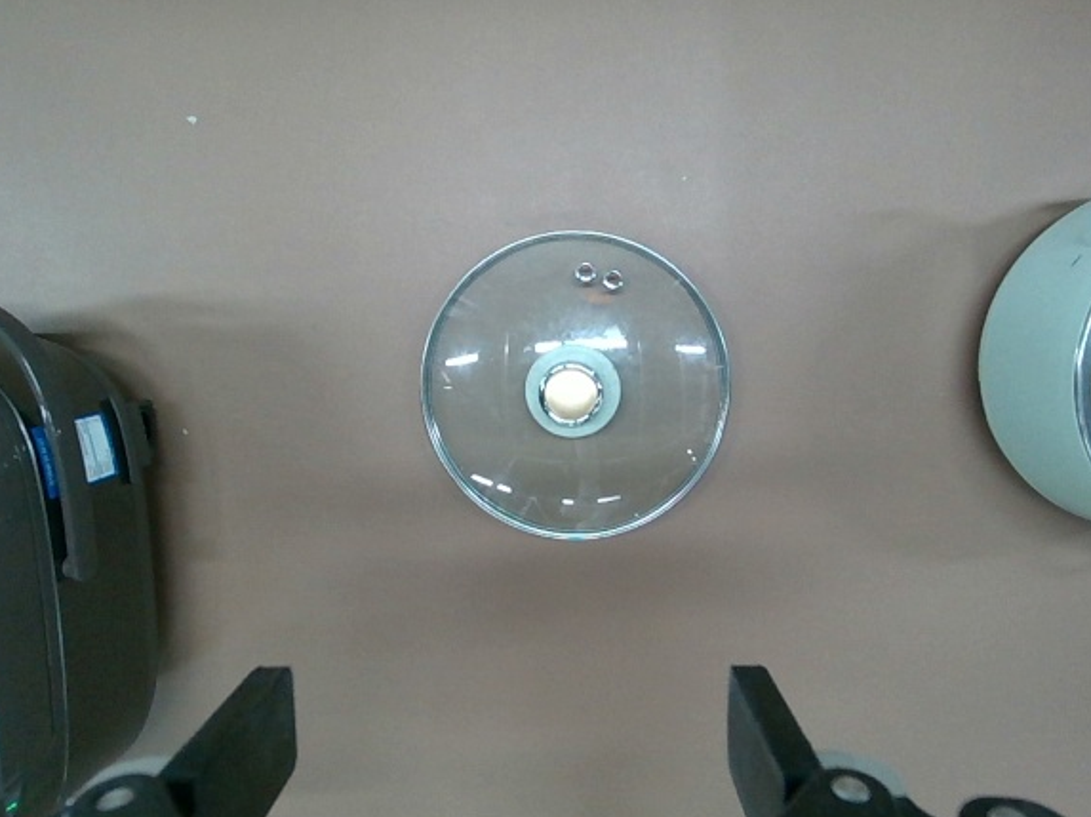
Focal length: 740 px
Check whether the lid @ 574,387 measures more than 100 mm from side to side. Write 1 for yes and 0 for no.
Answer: 1
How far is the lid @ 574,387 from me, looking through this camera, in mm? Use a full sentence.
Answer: The camera's distance to the lid @ 574,387 comes out to 516 mm.
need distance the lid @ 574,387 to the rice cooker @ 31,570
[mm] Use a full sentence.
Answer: Between the lid @ 574,387 and the rice cooker @ 31,570, the distance is 360 mm.
